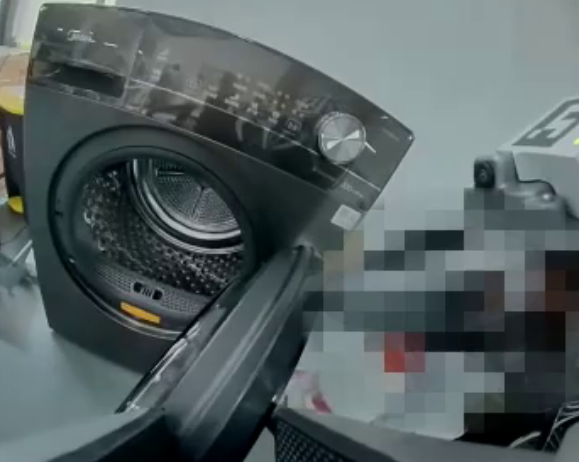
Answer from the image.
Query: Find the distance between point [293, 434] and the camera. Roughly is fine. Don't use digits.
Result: seven centimetres
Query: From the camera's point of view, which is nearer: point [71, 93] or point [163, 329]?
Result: point [71, 93]
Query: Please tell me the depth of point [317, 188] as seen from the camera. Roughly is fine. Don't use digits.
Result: thirty-eight centimetres
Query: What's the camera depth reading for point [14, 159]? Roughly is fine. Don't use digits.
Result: sixty-seven centimetres
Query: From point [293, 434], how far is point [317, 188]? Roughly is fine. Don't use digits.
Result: thirty-four centimetres
